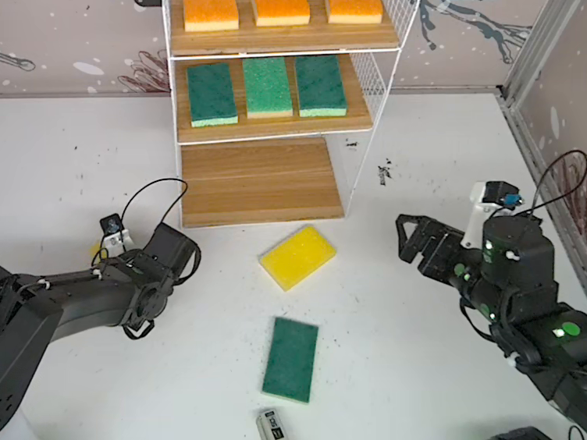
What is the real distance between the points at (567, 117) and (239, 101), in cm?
68.8
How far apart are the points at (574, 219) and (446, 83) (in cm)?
37.7
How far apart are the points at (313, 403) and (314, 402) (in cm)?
0.3
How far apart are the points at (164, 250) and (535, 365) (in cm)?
43.8
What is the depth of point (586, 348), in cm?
54.3
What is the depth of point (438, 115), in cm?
119.4
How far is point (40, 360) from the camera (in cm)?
48.9
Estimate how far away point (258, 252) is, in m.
0.989
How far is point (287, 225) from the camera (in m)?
1.020
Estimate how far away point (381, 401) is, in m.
0.831
